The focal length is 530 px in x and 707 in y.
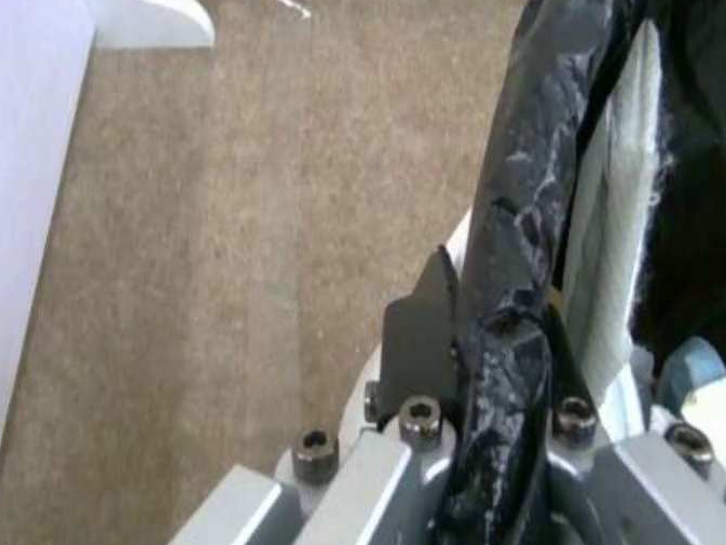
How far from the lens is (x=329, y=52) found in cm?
69.0

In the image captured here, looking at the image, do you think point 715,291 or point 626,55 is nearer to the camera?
point 626,55

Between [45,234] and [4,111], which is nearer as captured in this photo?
[4,111]

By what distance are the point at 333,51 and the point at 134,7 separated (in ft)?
0.769

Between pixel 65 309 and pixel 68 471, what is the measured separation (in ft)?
0.402

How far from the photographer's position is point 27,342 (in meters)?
0.511

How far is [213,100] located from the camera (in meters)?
0.648

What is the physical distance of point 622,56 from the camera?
122mm

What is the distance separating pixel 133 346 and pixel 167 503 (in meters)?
0.121

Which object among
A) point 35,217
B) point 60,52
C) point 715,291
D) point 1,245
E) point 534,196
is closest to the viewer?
point 534,196

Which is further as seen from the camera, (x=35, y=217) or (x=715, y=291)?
(x=35, y=217)

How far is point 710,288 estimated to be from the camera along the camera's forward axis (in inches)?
7.64

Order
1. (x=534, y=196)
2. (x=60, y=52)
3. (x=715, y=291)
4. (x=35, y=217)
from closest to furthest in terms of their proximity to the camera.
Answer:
(x=534, y=196)
(x=715, y=291)
(x=35, y=217)
(x=60, y=52)

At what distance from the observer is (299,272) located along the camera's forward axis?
55.2cm

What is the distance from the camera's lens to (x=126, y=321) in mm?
524

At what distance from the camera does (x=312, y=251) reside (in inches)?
22.14

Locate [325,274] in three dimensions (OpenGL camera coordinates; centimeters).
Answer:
(-3.7, -0.2, -55.1)

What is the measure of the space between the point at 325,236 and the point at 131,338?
20.0cm

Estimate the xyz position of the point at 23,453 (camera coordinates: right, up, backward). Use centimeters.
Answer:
(-28.6, -11.5, -47.1)

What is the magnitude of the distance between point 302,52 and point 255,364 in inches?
12.96

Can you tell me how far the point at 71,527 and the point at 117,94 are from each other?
0.373m

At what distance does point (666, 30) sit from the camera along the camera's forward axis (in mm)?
140

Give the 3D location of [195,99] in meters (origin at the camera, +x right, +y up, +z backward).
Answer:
(-0.194, 0.152, -0.647)
